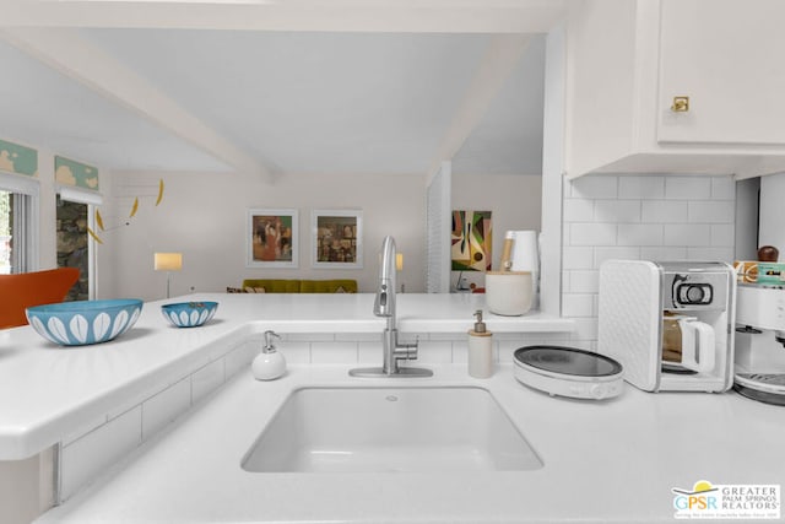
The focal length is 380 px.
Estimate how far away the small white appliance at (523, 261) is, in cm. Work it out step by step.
Endpoints: (531, 229), (531, 309)
Actual size ~ 27.2 cm
Size in pixels = 309 - 229 = 80 px
Distance = focal length * actual size / size in pixels = 380 * 27.2 / 80 = 129.2 cm
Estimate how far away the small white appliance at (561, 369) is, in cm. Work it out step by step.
Endpoints: (513, 365), (624, 379)
Actual size ~ 26.3 cm
Size in pixels = sqrt((624 - 513)**2 + (379 - 365)**2) = 112 px
Distance = focal length * actual size / size in pixels = 380 * 26.3 / 112 = 89.2 cm
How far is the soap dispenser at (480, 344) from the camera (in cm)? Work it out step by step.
Endpoints: (480, 309), (480, 378)
Actual size ~ 18.3 cm
Size in pixels = 378 - 309 = 69 px
Distance = focal length * actual size / size in pixels = 380 * 18.3 / 69 = 100.8 cm
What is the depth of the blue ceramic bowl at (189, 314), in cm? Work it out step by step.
Endpoints: (161, 311), (217, 309)
Actual size ~ 14.3 cm
Size in pixels = sqrt((217 - 161)**2 + (311 - 309)**2) = 56 px
Distance = focal length * actual size / size in pixels = 380 * 14.3 / 56 = 97.0 cm
